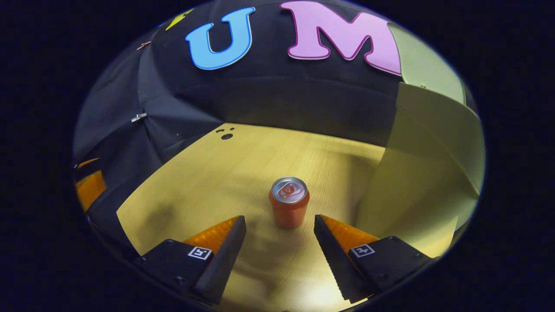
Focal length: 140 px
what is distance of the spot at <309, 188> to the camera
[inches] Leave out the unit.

12.9

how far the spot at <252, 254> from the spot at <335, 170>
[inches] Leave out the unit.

12.4

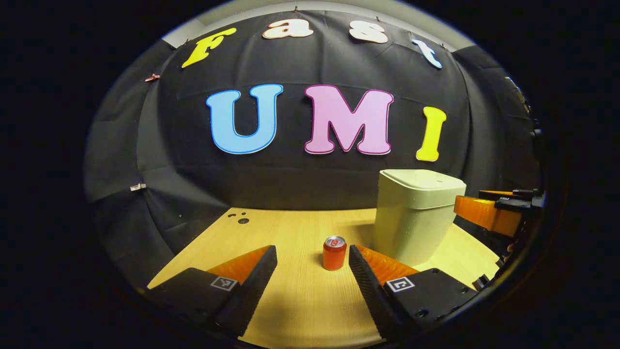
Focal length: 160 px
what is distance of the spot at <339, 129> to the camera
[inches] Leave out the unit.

22.3

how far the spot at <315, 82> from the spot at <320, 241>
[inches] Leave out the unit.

27.1

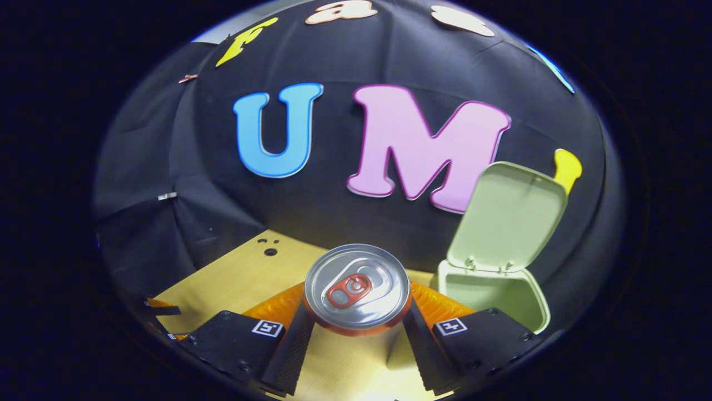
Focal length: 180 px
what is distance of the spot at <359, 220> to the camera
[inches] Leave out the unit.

20.1

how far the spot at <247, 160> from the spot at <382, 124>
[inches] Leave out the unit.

16.5

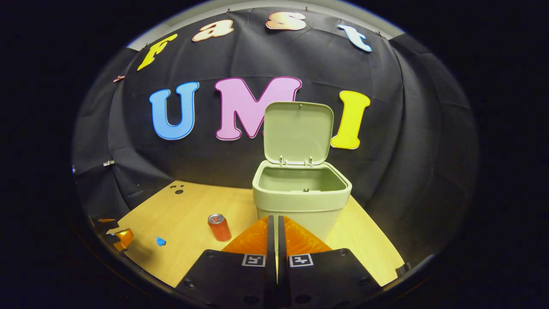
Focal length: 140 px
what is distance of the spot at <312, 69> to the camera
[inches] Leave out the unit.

16.8

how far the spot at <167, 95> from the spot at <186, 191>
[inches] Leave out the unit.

24.0

